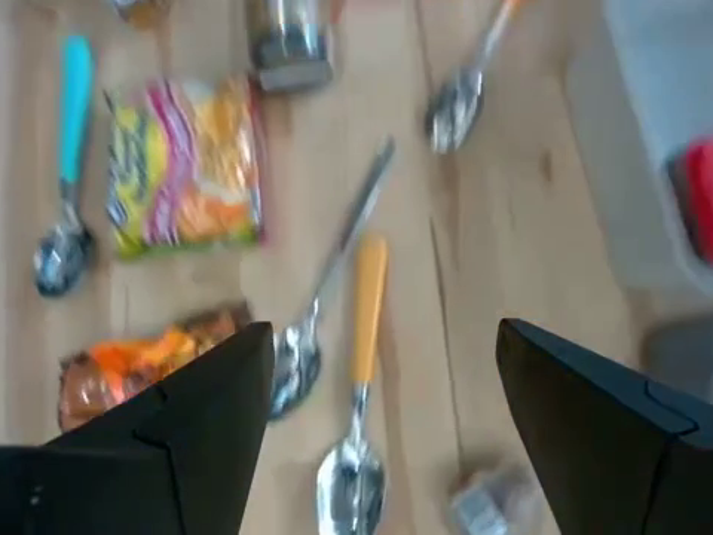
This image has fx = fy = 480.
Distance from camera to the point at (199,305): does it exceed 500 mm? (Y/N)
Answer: N
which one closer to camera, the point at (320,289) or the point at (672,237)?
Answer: the point at (672,237)
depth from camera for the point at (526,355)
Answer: 93 mm
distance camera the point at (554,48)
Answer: 349 mm
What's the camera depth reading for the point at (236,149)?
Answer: 306 mm
